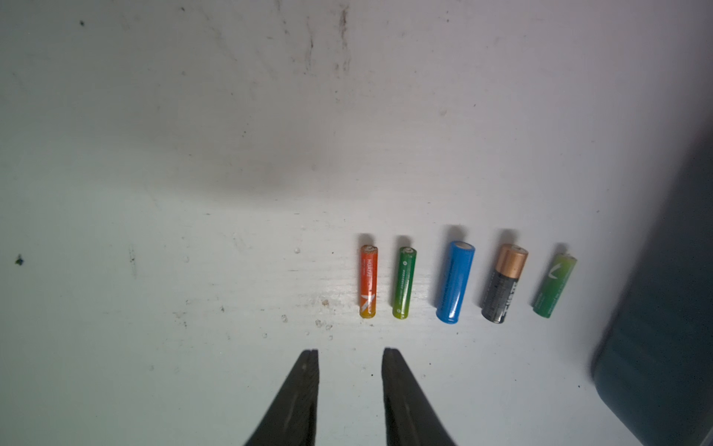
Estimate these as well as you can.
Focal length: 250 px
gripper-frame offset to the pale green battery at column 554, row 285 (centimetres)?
right: 13.3 centimetres, then down: 2.3 centimetres, then forward: 6.7 centimetres

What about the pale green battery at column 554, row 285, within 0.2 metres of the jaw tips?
yes

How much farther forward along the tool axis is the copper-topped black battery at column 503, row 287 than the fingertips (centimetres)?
~5.9 centimetres

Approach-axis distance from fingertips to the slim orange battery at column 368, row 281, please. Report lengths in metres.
~0.053 metres

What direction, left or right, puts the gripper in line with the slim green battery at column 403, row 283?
right

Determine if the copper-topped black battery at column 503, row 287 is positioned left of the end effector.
no

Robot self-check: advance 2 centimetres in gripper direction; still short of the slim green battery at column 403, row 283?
yes

